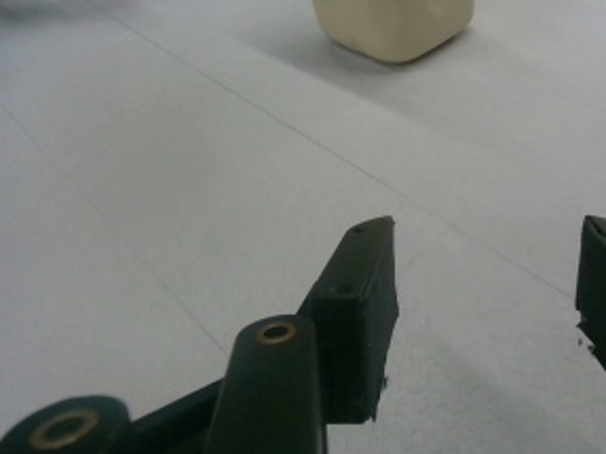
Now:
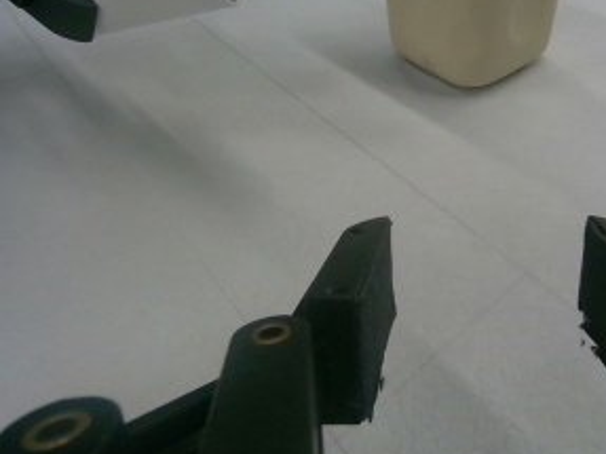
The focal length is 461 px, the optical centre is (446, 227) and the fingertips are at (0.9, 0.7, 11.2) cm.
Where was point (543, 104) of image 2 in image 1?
[477, 74]
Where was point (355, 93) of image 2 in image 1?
[289, 81]
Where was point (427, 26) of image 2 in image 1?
[347, 5]
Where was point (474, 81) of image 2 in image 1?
[401, 55]
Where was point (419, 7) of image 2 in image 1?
out of view
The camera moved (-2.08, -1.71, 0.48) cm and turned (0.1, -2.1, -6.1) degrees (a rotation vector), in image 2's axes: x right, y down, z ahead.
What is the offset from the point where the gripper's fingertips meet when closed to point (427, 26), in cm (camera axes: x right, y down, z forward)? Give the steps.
Match in image 1: (347, 5)
Lens distortion: small
Corrected for the turn = (347, 5) rotated by (-0.1, 2.1, 6.1) degrees = (388, -1)
Parallax in x = 388 - 427 = -39 px
Pixels from centre = 388 - 446 = -58 px
Depth = (focal length * move right - pixels from centre * move ahead) / parallax = (461 * (-2.08) - (-58) * 0.48) / (-39) = (-958.88 - (-27.84)) / (-39) = -931.04 / (-39) = 23.9 cm
Right of the camera = (x - centre x) * depth / focal length = (427 - 446) * 23.9 / 461 = -1.0 cm
Down from the camera = (y - centre y) * depth / focal length = (26 - 227) * 23.9 / 461 = -10.4 cm
Offset = (right, down, depth) - fingertips = (-1.0, -10.4, 23.9) - (0.9, 0.7, 11.2) = (-1.9, -11.1, 12.7) cm
Between the fingers? no
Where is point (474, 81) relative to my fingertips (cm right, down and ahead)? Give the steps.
Match in image 1: (401, 55)
Lens distortion: small
Corrected for the turn = (401, 55) rotated by (-0.1, 2.1, 6.1) degrees = (436, 53)
Parallax in x = 436 - 474 = -38 px
Pixels from centre = 436 - 446 = -10 px
Depth = (focal length * move right - pixels from centre * move ahead) / parallax = (461 * (-2.08) - (-10) * 0.48) / (-38) = (-958.88 - (-4.8)) / (-38) = -954.08 / (-38) = 25.1 cm
Right of the camera = (x - centre x) * depth / focal length = (474 - 446) * 25.1 / 461 = 1.5 cm
Down from the camera = (y - centre y) * depth / focal length = (81 - 227) * 25.1 / 461 = -7.9 cm
Offset = (right, down, depth) - fingertips = (1.5, -7.9, 25.1) - (0.9, 0.7, 11.2) = (0.6, -8.6, 13.9) cm
Between the fingers? no
